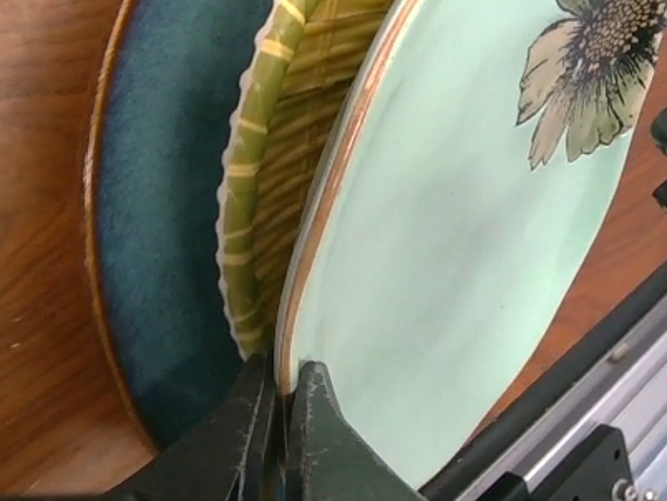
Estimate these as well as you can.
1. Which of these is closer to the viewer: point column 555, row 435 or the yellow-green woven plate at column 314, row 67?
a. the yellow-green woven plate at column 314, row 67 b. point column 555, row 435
a
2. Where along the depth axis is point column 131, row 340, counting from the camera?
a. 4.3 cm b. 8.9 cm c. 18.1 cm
c
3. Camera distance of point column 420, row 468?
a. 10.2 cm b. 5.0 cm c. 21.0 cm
c
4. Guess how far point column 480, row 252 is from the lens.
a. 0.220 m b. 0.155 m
a
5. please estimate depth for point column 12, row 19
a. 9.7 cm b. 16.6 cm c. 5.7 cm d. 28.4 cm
b
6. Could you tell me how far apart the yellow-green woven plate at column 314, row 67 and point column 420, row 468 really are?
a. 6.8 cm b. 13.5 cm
b
